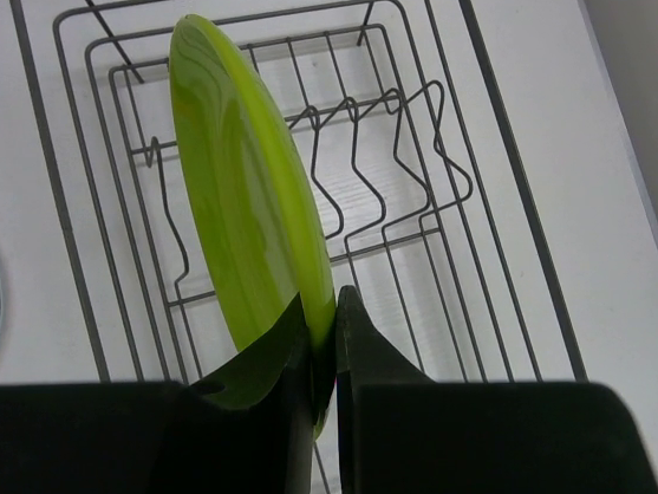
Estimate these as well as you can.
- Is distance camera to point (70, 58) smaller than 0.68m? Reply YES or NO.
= YES.
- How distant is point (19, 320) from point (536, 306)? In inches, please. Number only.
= 15.4
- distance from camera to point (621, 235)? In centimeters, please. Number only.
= 40.6
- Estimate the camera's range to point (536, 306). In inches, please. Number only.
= 15.1
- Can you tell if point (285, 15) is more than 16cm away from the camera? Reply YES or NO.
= YES.
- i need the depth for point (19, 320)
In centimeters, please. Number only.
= 32.5
